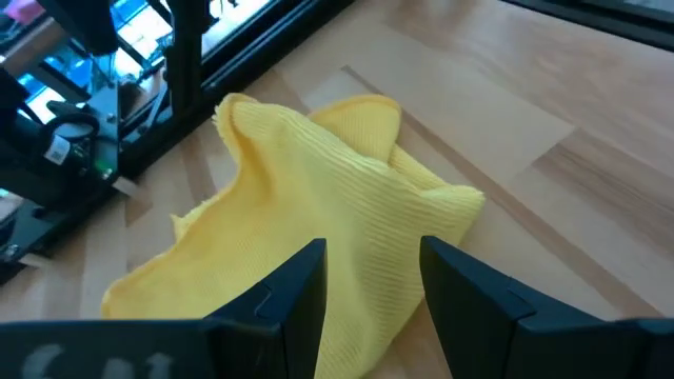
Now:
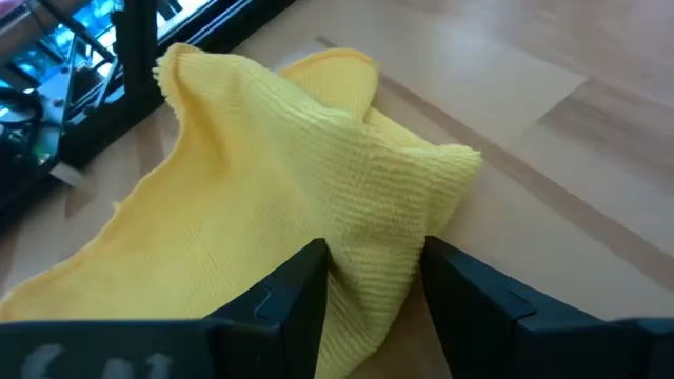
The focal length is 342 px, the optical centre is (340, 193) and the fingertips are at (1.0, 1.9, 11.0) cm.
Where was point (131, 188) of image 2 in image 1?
[187, 206]
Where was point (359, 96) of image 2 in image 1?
[386, 137]
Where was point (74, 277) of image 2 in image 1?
[152, 283]
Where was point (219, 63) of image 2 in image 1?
[268, 113]
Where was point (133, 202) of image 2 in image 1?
[197, 224]
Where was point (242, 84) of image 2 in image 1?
[288, 131]
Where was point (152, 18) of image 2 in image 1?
[198, 49]
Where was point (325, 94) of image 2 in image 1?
[357, 135]
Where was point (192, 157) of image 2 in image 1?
[245, 189]
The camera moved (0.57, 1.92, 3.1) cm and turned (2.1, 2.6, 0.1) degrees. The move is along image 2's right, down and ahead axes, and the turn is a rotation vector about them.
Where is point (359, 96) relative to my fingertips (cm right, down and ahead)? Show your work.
In image 1: (386, 137)
Lens distortion: small
Without the rotation = (386, 137) rotated by (-2.1, -2.6, -0.1) degrees = (370, 150)
Disparity in y = 150 - 96 = 54 px
Pixels from centre = 150 - 193 = -43 px
Depth = (focal length · move down - pixels from centre · move ahead) / disparity = (342 · 1.92 - (-43) · 3.1) / 54 = (656.64 - (-133.3)) / 54 = 789.94 / 54 = 14.6 cm
Right of the camera = (x - centre x) · depth / focal length = (359 - 340) · 14.6 / 342 = 0.8 cm
Down from the camera = (y - centre y) · depth / focal length = (96 - 193) · 14.6 / 342 = -4.1 cm
From the fingertips = (right, down, depth) - fingertips = (0.8, -4.1, 14.6) - (1.0, 1.9, 11.0) = (-0.2, -6.0, 3.6) cm
Is that point where the fingertips would close? no
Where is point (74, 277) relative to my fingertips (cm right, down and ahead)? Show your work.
In image 1: (152, 283)
Lens distortion: small
Without the rotation = (152, 283) rotated by (-2.1, -2.6, -0.1) degrees = (129, 300)
Disparity in x = 129 - 74 = 55 px
Pixels from centre = 129 - 340 = -211 px
Depth = (focal length · move right - pixels from centre · move ahead) / disparity = (342 · 0.57 - (-211) · 3.1) / 55 = (194.94 - (-654.1)) / 55 = 849.04 / 55 = 15.4 cm
Right of the camera = (x - centre x) · depth / focal length = (74 - 340) · 15.4 / 342 = -12.0 cm
Down from the camera = (y - centre y) · depth / focal length = (277 - 193) · 15.4 / 342 = 3.8 cm
From the fingertips = (right, down, depth) - fingertips = (-12.0, 3.8, 15.4) - (1.0, 1.9, 11.0) = (-13.0, 1.9, 4.4) cm
Is that point where the fingertips would close? no
